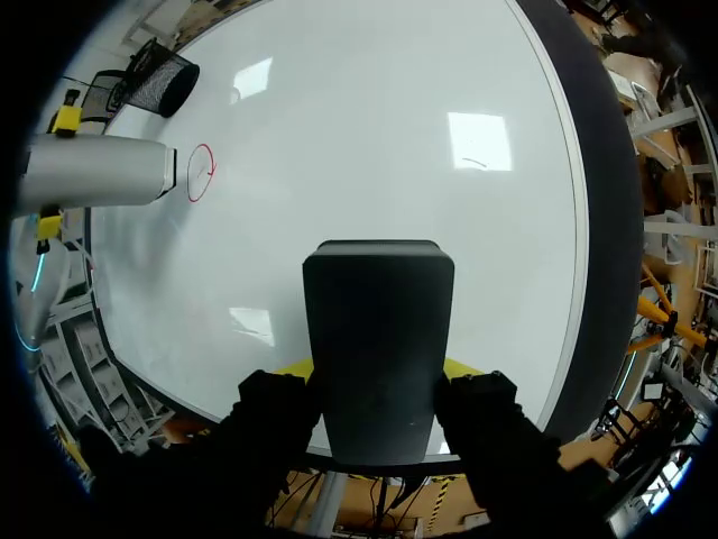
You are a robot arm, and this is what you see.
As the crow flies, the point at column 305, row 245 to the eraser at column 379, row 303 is 11.1 cm.
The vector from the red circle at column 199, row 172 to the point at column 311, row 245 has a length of 14.9 cm.
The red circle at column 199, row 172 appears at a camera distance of 17.2 cm.
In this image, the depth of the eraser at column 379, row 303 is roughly 7.6 cm.
